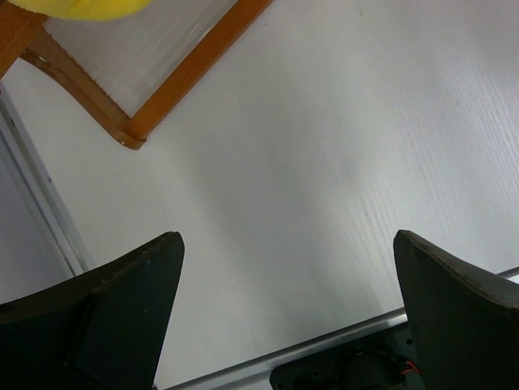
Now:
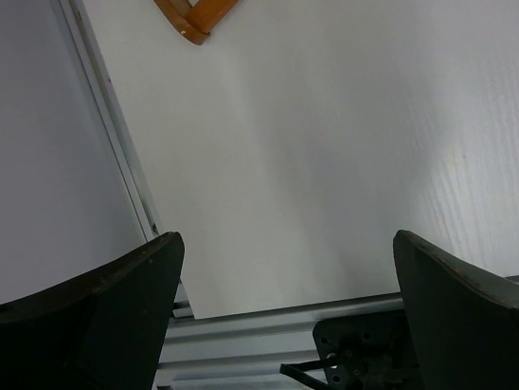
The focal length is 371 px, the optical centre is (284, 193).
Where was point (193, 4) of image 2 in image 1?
[131, 115]
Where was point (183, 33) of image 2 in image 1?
[122, 143]
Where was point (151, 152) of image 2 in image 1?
[99, 242]
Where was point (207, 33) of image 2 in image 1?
[144, 139]
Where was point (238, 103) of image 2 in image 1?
[176, 192]
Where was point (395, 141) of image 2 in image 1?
[311, 209]
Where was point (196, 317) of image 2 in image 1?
[159, 388]
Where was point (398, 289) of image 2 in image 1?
[333, 328]
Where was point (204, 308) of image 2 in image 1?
[165, 379]
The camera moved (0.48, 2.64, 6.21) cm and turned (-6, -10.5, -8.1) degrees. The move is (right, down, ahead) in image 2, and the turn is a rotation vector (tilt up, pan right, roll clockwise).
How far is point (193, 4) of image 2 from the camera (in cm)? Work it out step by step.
Match in image 1: (131, 115)
Lens distortion: small
Without the rotation = (131, 115) rotated by (6, 10.5, 8.1) degrees = (217, 63)
Parallax in y = 63 - 4 = 59 px
Pixels from centre = 63 - 193 = -130 px
Depth = (focal length * move down - pixels from centre * move ahead) / parallax = (371 * 2.64 - (-130) * 6.21) / 59 = (979.44 - (-807.3)) / 59 = 1786.74 / 59 = 30.3 cm
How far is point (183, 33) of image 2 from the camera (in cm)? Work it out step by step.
Match in image 1: (122, 143)
Lens distortion: small
Without the rotation = (122, 143) rotated by (6, 10.5, 8.1) degrees = (206, 90)
Parallax in y = 90 - 33 = 57 px
Pixels from centre = 90 - 193 = -103 px
Depth = (focal length * move down - pixels from centre * move ahead) / parallax = (371 * 2.64 - (-103) * 6.21) / 57 = (979.44 - (-639.63)) / 57 = 1619.07 / 57 = 28.4 cm
